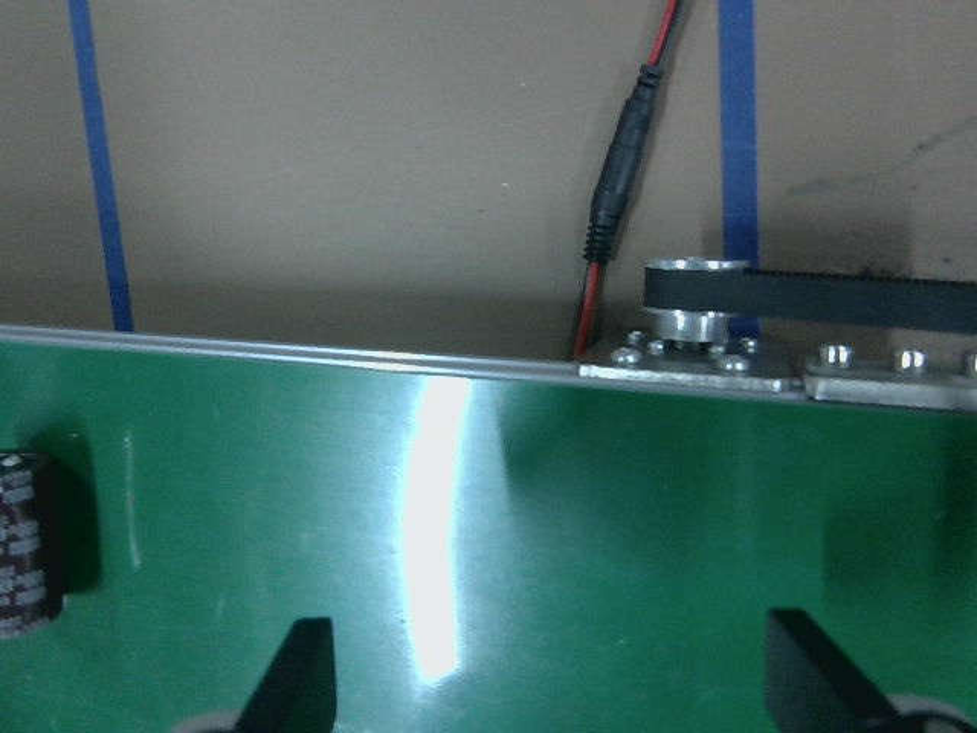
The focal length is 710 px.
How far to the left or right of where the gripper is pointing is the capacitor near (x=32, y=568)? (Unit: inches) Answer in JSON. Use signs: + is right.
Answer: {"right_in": -6.1}
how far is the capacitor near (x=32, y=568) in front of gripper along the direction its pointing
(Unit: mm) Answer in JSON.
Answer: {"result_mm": 57}
